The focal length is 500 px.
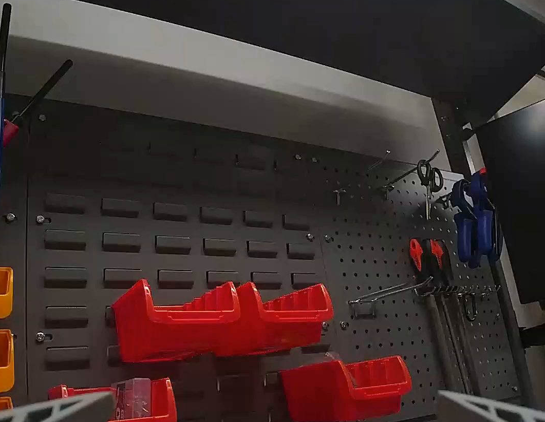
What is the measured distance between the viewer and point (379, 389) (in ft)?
1.944

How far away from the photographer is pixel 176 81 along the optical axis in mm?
971

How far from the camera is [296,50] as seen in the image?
947mm

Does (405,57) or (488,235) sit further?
(405,57)

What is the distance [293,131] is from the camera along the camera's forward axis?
107.4cm

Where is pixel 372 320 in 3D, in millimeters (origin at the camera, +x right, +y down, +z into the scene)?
(174, 184, 838)

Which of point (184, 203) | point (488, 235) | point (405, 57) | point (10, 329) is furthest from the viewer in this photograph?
point (405, 57)

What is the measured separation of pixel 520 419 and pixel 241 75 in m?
1.036

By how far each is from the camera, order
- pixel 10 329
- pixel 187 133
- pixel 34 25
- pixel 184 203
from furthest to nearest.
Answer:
1. pixel 34 25
2. pixel 187 133
3. pixel 184 203
4. pixel 10 329

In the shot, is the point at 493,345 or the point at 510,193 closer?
the point at 510,193

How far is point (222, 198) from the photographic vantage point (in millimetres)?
782

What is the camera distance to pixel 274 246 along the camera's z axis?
79.6 centimetres

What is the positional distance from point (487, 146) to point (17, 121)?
805 millimetres

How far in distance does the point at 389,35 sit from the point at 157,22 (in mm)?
452

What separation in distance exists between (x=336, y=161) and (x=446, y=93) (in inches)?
14.68

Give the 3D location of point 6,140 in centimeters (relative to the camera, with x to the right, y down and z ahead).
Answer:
(-30.7, -8.6, 56.6)

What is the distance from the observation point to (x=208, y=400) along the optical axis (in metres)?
0.644

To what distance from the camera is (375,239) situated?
919mm

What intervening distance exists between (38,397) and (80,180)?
0.290 metres

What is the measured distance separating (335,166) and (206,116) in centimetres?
26.5

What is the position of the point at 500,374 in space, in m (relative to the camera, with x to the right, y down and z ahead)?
(0.460, 0.322, 0.950)

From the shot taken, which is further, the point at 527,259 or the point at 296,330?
the point at 527,259

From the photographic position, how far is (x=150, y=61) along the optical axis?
3.142 feet
